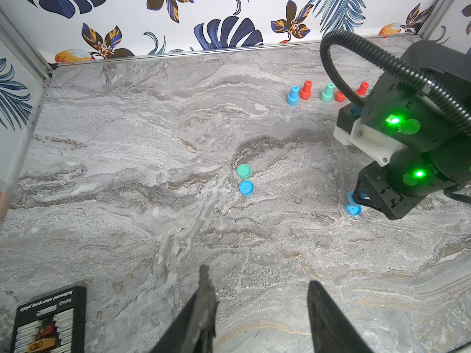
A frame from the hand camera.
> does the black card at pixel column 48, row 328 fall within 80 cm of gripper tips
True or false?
True
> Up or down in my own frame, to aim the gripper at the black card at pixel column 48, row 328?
Down
